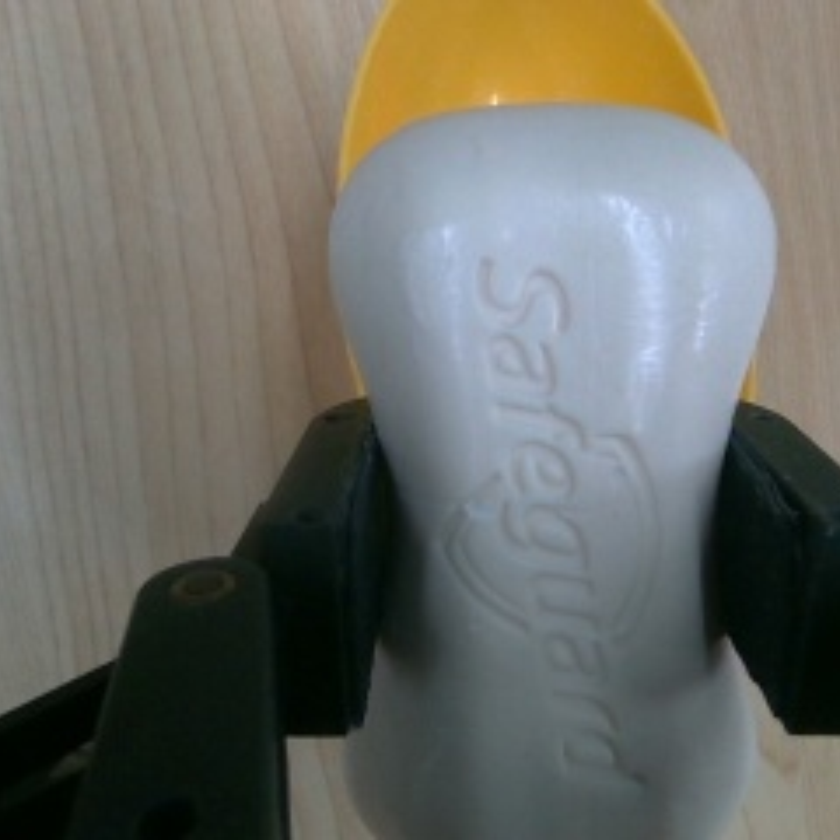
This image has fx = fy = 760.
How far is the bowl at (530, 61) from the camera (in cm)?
19.1
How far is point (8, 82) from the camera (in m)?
0.168
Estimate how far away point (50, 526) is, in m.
0.173
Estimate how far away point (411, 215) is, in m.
0.072
